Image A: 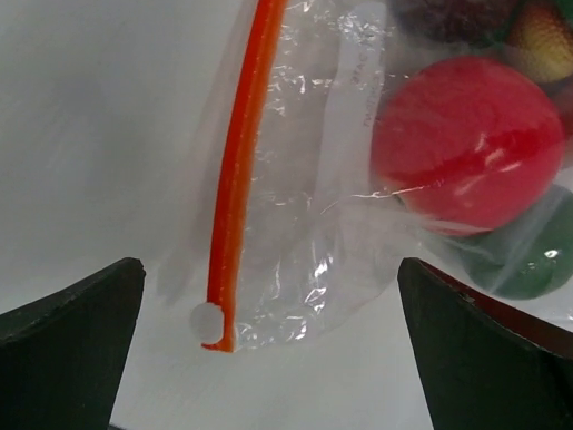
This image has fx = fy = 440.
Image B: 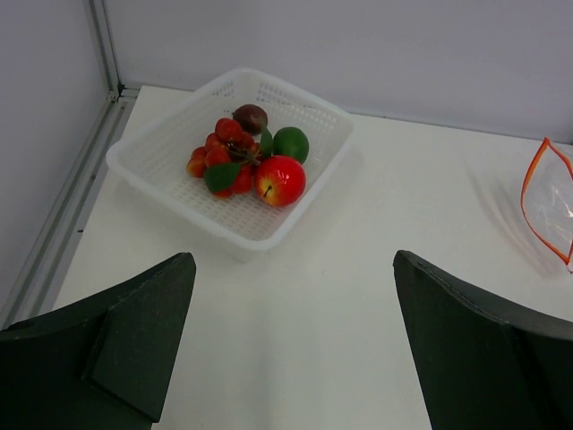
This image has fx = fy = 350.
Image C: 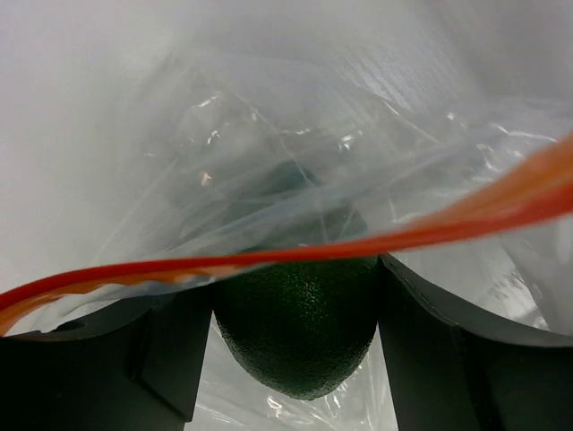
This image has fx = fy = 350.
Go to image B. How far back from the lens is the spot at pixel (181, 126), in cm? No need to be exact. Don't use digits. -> Fifty-seven centimetres.
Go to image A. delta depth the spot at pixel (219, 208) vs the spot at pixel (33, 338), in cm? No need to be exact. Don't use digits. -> Ten centimetres.
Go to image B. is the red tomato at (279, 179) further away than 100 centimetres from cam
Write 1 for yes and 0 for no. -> 0
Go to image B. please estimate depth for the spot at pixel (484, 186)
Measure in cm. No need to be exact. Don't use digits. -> Seventy-three centimetres.
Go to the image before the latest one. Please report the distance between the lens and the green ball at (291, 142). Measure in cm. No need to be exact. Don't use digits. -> Sixty centimetres.
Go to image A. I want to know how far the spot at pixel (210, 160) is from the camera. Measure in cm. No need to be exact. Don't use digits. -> Nineteen centimetres.
